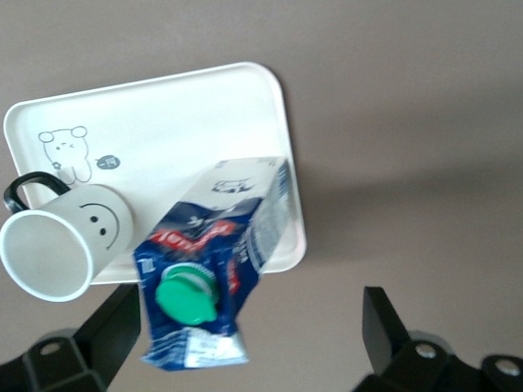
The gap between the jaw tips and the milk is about 2.2 in.
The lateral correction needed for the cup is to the left.
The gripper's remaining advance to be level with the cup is 9.5 in.
